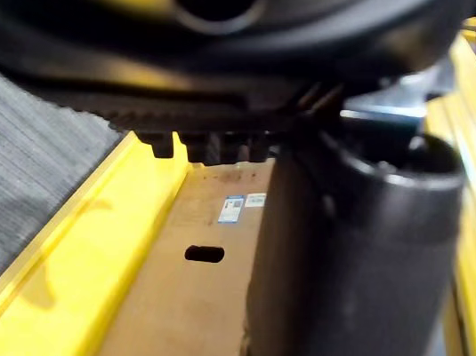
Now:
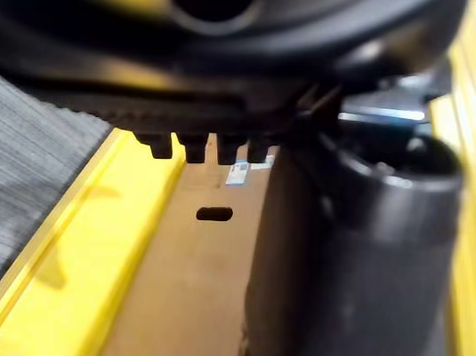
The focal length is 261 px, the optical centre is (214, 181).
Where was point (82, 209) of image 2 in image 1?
[63, 244]
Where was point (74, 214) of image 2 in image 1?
[54, 248]
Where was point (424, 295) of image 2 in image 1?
on the gripper
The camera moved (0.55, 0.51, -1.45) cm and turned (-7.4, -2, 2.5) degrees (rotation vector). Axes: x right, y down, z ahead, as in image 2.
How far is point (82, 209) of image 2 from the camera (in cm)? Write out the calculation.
In image 1: (63, 244)
Lens distortion: small
Corrected for the turn = (63, 244) rotated by (7.4, 2, -2.5) degrees = (80, 214)
Disparity in y = 214 − 209 = 5 px, too small to triangulate
Depth by eye ≈ 42.1 cm
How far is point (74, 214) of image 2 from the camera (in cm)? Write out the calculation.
In image 1: (54, 248)
Lens distortion: small
Corrected for the turn = (54, 248) rotated by (7.4, 2, -2.5) degrees = (72, 218)
Disparity in y = 218 − 214 = 4 px, too small to triangulate
Depth by eye ≈ 41.1 cm
